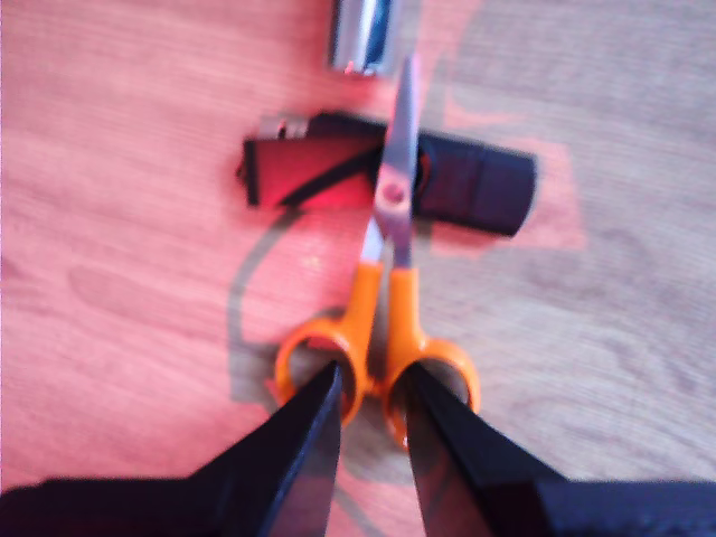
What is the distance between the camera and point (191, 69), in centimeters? 13.9 centimeters or so.
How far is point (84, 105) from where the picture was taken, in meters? Somewhere near 0.146 meters.
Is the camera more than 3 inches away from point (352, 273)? yes
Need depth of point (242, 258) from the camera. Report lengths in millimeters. Somewhere near 145 millimeters.
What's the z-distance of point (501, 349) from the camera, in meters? That's 0.136 meters.
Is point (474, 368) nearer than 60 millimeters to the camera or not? no
